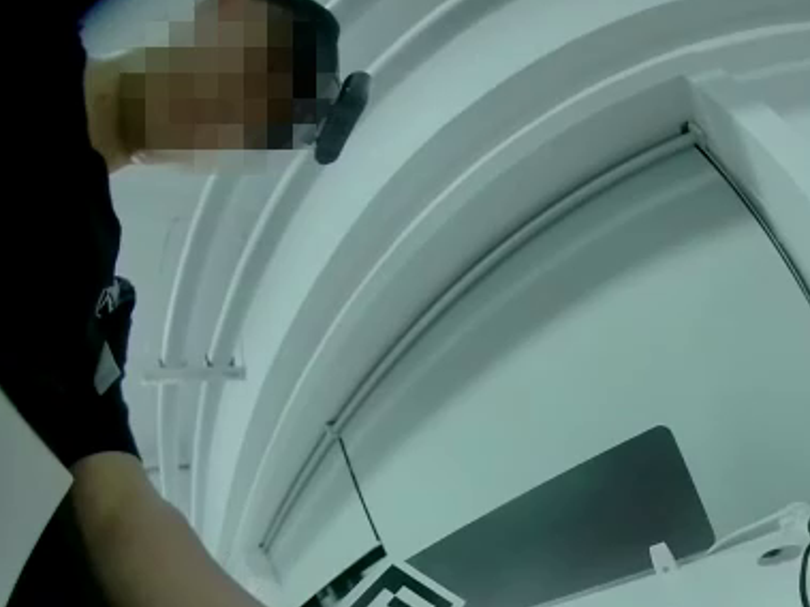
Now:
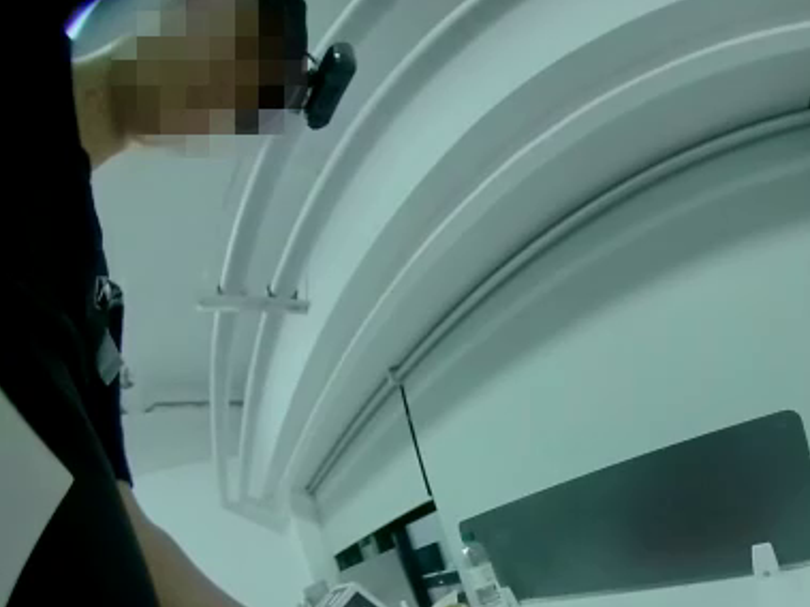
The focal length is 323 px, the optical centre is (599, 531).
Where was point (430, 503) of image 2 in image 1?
[379, 547]
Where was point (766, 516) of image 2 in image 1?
[657, 519]
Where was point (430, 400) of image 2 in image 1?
[367, 449]
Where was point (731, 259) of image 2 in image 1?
[618, 292]
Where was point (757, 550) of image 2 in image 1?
[655, 550]
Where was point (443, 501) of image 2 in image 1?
[390, 544]
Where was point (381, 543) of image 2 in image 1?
[338, 592]
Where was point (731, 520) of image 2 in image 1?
[630, 527]
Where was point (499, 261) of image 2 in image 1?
[417, 314]
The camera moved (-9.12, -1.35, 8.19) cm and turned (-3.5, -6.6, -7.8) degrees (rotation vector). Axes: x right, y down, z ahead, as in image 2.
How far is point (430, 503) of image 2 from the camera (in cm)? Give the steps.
Match in image 1: (379, 547)
Lens distortion: too large to triangulate
Estimated depth ≈ 136.8 cm
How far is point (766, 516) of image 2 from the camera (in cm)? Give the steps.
Match in image 1: (657, 519)
Lens distortion: too large to triangulate
Estimated depth ≈ 48.5 cm
